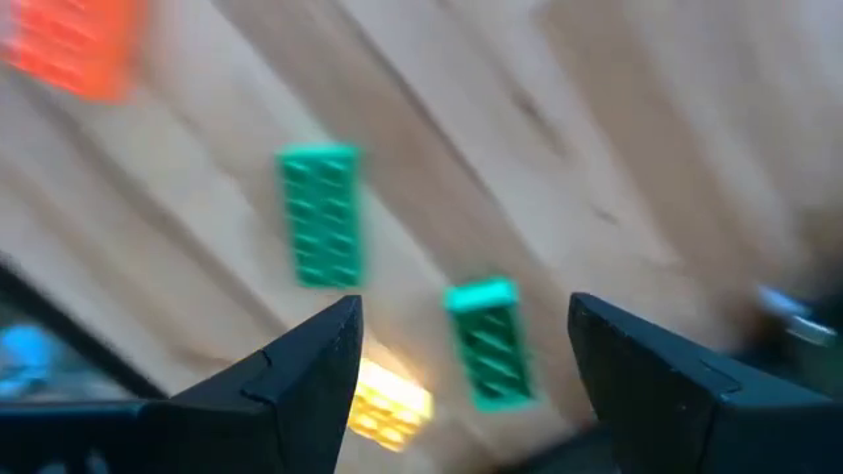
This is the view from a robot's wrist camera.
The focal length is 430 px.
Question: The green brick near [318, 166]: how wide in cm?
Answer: about 3 centimeters

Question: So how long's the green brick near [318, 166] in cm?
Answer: about 7 centimeters

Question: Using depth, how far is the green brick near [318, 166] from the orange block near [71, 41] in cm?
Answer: about 11 centimeters

